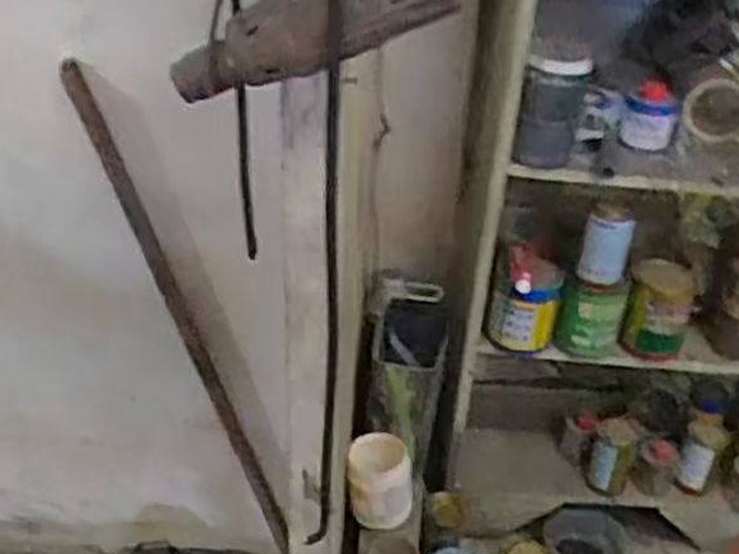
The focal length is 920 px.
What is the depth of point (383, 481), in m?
1.452
